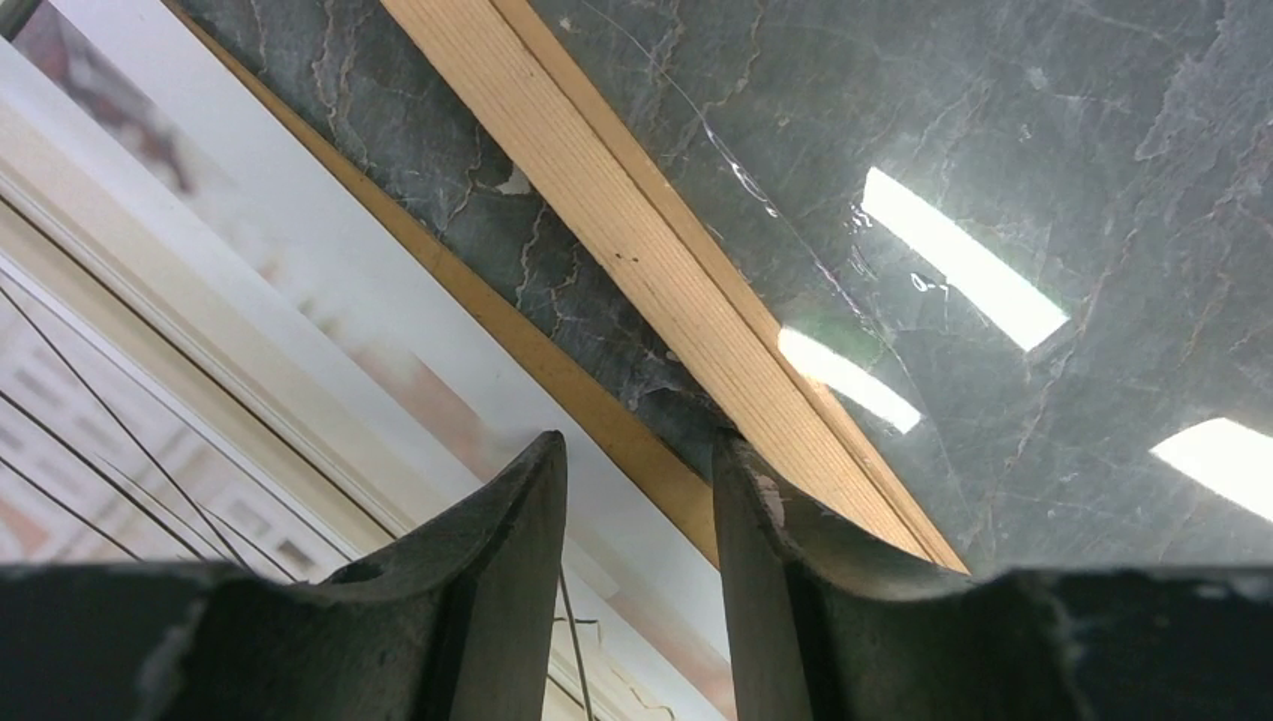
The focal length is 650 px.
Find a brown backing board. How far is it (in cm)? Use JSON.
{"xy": [488, 44], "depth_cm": 12.6}
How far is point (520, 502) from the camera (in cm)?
9.7
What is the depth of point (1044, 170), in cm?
13.4
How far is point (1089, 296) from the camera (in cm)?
14.2
